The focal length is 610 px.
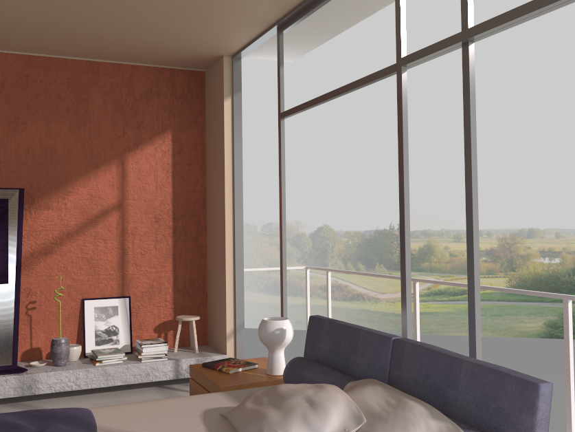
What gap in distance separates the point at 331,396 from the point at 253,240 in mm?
21023

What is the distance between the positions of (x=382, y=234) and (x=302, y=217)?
3027mm

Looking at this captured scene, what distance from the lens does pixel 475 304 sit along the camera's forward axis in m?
3.00

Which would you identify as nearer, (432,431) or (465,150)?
(432,431)

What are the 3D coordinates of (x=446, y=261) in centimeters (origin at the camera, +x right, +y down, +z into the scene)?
(558, 161, 2174)

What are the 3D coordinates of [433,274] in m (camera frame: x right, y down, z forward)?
(5.17, 2.05, 21.83)

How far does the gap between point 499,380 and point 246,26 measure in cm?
373

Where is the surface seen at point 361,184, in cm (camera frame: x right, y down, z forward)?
(269, -115, 2250)

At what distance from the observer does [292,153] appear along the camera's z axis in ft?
76.0

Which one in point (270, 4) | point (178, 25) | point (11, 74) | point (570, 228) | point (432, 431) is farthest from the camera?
point (570, 228)

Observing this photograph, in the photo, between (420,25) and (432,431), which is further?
(420,25)

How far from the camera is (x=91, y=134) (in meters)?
5.88

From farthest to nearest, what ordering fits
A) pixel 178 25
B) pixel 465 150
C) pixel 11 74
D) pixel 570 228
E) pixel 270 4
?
pixel 570 228 > pixel 11 74 > pixel 178 25 > pixel 270 4 > pixel 465 150

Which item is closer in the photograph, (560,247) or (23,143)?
(23,143)

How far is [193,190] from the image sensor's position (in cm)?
631

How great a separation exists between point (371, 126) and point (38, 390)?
737 inches

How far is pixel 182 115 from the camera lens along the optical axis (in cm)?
629

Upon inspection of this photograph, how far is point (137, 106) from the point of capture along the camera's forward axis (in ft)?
20.0

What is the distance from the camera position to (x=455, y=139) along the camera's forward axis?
21722 mm

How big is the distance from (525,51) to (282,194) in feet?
62.2

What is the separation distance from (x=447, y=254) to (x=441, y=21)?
827 centimetres

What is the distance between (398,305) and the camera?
22.1 meters

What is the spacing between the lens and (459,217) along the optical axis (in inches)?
852
